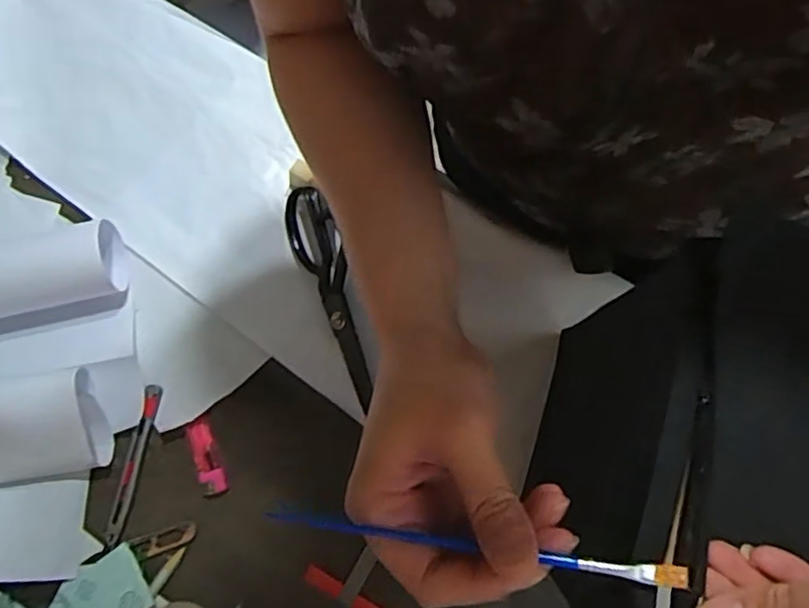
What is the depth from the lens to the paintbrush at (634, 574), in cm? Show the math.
Opposite edges: (272, 518), (688, 577)
True size parallel to the image plane ≈ 16.3 cm
Apparent size = √((688 - 272)² + (577 - 518)²) = 420 px
Focal length ≈ 630 px
Depth = focal length × true size / apparent size = 630 × 16.3 / 420 = 24.4 cm
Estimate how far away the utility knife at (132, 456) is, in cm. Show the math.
Opposite edges: (156, 385), (109, 549)
True size parallel to the image plane ≈ 15.6 cm
Apparent size = √((156 - 109)² + (549 - 385)²) = 171 px
Depth = focal length × true size / apparent size = 630 × 15.6 / 171 = 57.5 cm
